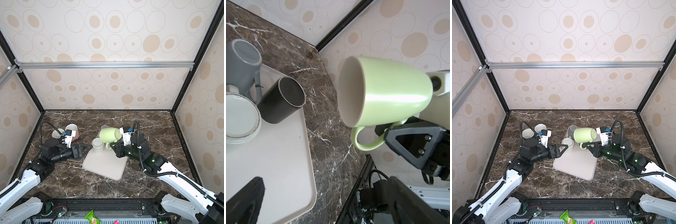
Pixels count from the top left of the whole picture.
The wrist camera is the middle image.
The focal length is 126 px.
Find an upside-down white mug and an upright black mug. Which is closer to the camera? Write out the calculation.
Upside-down white mug: at (229, 114), depth ≈ 18.9 cm
Upright black mug: at (282, 103), depth ≈ 27.3 cm
Compare the depths: 18.9 < 27.3
Answer: upside-down white mug
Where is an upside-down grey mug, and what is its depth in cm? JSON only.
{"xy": [232, 67], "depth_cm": 22.2}
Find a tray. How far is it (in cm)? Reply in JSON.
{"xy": [244, 174], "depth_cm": 24.2}
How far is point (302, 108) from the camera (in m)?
0.43
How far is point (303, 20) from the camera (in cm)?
62.6
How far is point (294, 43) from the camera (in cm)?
60.1
